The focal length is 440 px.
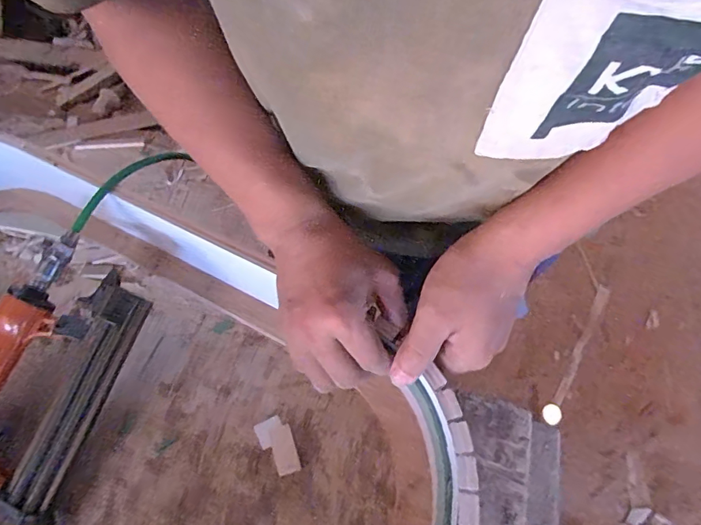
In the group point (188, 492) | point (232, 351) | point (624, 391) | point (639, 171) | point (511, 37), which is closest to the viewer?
point (511, 37)

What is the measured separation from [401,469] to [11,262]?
0.490 m

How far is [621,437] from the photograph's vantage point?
3.903 ft

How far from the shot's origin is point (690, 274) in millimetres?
1373

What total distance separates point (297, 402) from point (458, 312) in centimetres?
19.4

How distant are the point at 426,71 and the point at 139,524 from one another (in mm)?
412

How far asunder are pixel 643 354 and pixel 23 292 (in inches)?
56.79

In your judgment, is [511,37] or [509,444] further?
[509,444]

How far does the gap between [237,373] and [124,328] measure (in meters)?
0.117

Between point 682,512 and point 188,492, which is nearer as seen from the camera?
point 188,492

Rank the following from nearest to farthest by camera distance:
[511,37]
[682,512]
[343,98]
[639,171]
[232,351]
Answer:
[511,37] < [343,98] < [639,171] < [232,351] < [682,512]

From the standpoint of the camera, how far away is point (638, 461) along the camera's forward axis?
1151mm

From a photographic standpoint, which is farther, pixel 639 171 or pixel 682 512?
pixel 682 512

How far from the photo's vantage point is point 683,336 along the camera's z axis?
1.312 metres

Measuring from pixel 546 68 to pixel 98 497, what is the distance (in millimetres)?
451

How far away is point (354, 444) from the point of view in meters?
0.405

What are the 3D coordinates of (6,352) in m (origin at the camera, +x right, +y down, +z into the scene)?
(-0.311, 0.081, 0.364)

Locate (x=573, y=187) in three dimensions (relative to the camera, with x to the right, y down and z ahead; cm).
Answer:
(13.9, -4.7, 29.4)

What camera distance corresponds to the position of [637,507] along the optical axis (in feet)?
3.638

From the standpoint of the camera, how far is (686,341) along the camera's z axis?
1308 millimetres

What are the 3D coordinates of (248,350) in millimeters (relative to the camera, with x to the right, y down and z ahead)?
(-106, 91, 440)

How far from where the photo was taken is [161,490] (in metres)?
0.374

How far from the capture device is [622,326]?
1346 mm
